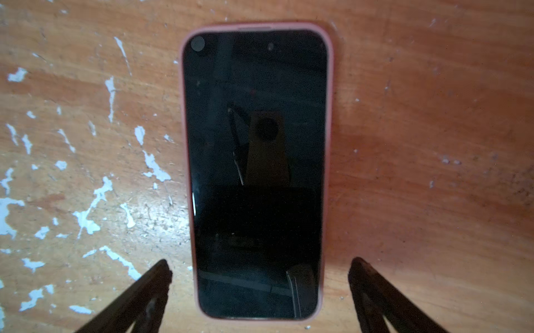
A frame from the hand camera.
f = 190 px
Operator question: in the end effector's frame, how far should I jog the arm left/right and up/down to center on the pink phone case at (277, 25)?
right 0.009 m / up 0.101 m
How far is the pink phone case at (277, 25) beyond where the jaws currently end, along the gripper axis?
0.043 m
